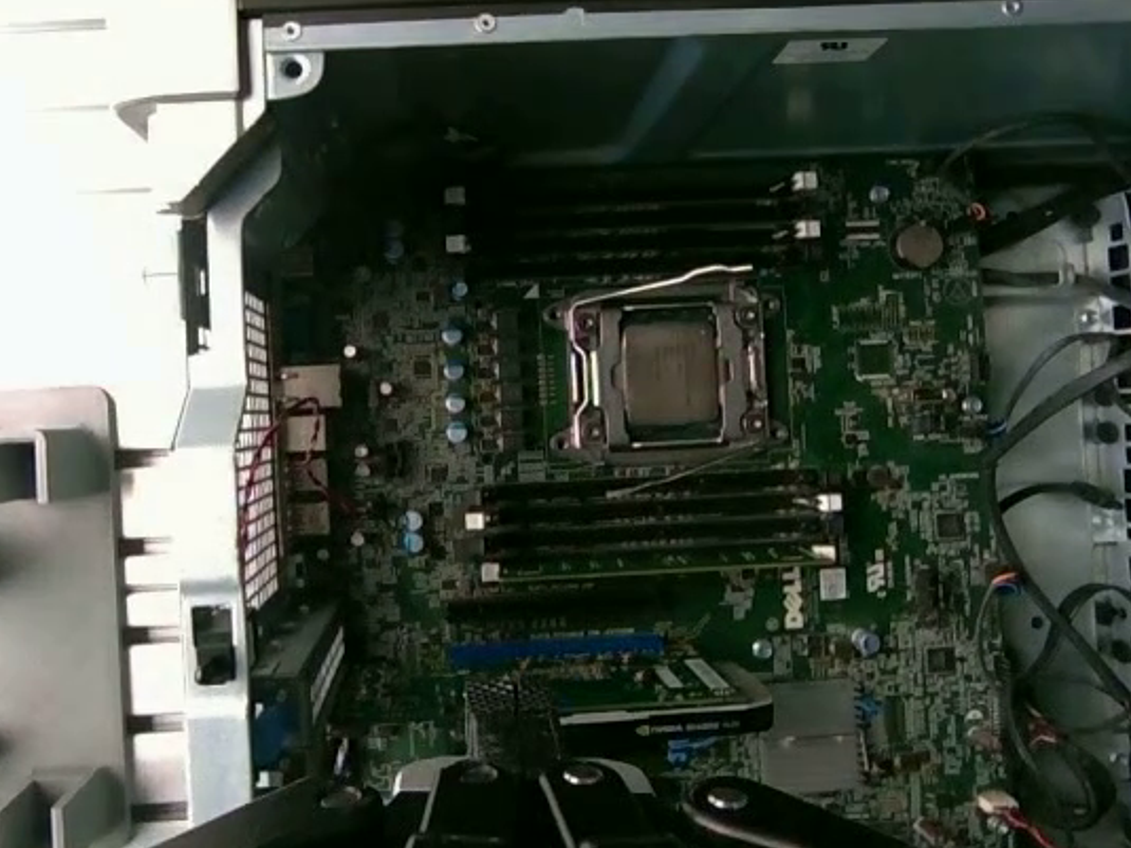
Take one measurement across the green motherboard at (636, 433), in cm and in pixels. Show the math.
True span ≈ 25.0 cm
Opposite edges: (623, 192), (655, 781)
Span in the image = sqrt((655 - 623)^2 + (781 - 192)^2) = 590 px
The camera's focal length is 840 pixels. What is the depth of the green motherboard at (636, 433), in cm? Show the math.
Depth = focal length * true span / span in the image = 840 * 25.0 / 590 = 35.6 cm
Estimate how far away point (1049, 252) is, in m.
0.38
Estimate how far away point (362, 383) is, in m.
0.36
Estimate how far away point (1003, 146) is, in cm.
36.3
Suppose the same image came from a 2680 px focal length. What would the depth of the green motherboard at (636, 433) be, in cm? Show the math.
Depth = focal length * true span / span in the image = 2680 * 25.0 / 590 = 113.6 cm
